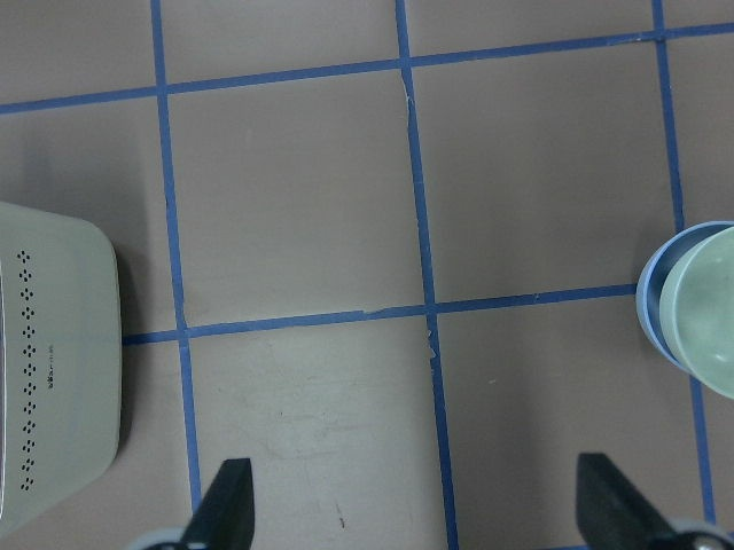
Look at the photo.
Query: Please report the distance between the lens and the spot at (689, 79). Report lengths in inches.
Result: 19.2 in
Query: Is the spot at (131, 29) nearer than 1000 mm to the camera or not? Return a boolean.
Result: True
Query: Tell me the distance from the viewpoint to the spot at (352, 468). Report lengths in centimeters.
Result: 50.9 cm
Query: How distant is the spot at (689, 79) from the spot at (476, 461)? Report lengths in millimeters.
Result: 403 mm
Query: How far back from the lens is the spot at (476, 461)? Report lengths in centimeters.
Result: 50.7 cm
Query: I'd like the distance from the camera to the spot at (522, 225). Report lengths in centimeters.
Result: 49.7 cm
